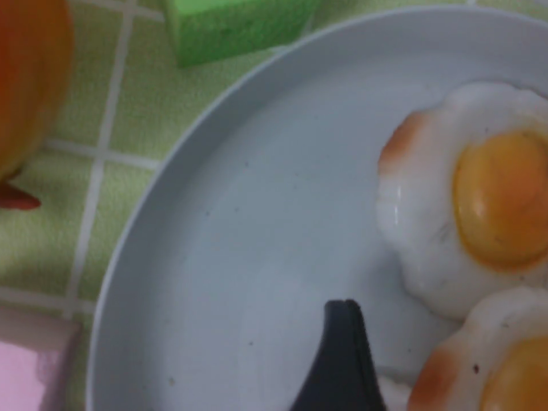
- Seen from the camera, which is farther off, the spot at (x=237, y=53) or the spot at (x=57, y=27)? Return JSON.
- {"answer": "spot at (x=237, y=53)"}
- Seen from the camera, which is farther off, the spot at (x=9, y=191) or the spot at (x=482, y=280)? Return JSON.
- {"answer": "spot at (x=482, y=280)"}
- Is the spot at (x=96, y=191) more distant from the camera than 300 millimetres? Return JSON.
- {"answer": false}
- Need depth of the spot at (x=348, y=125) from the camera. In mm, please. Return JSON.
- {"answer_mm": 144}
